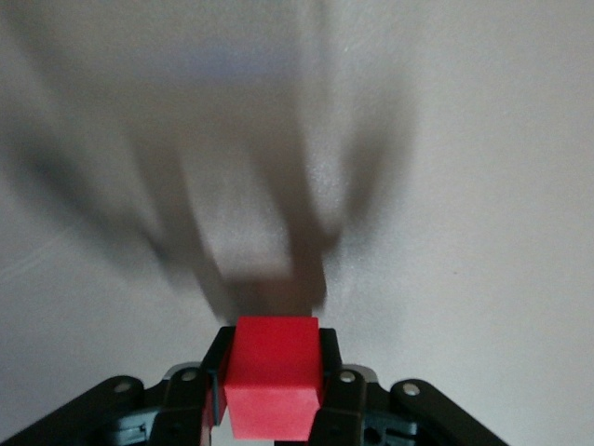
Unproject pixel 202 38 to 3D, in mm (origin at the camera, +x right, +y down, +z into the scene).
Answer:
(-27, -53, 104)

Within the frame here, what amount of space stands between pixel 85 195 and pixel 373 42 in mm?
110

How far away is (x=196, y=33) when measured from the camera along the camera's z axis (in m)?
0.103

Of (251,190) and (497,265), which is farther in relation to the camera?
(497,265)

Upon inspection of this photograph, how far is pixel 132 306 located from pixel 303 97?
115 millimetres

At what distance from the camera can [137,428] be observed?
104mm

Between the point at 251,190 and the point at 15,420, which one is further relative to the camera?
the point at 15,420

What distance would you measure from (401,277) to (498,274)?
44 mm

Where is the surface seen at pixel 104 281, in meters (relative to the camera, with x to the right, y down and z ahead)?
(-0.080, 0.024, 0.150)

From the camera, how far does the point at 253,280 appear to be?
0.512 ft

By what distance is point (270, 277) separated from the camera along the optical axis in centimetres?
15.5

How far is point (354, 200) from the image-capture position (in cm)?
13.6

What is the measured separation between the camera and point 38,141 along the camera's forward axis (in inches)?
4.62

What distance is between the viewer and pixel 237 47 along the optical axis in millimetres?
105

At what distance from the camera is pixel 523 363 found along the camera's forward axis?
198 millimetres

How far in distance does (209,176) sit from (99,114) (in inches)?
1.51

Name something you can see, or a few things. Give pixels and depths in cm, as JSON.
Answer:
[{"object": "red cube", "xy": [274, 377], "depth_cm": 12.6}]

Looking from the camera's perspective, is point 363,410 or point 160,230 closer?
point 363,410
